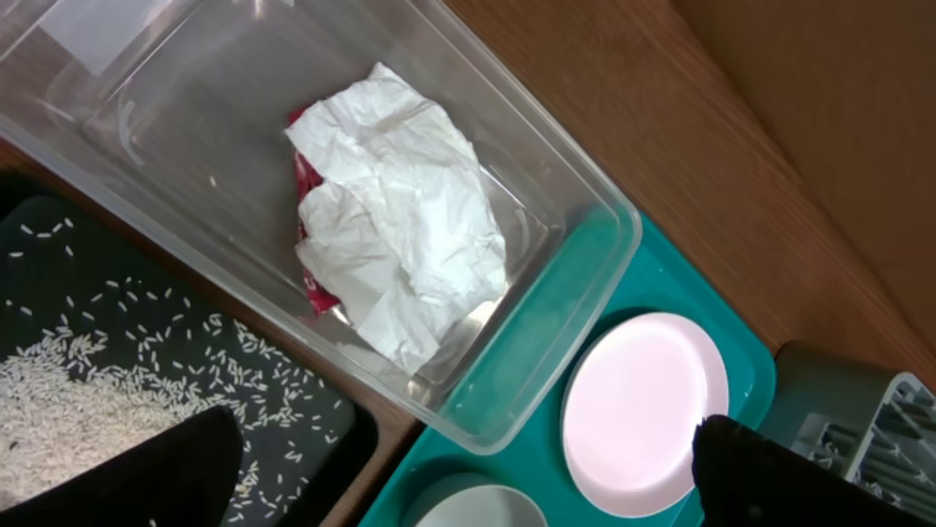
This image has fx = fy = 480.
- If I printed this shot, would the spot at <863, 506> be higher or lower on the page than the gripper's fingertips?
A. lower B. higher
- A.
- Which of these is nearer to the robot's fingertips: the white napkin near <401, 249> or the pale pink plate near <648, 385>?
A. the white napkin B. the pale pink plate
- A.
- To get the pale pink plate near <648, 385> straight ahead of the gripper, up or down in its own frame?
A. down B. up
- A.
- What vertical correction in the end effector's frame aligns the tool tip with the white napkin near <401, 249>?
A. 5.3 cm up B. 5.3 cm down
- B.
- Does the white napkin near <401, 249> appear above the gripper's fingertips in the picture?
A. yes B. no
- A.
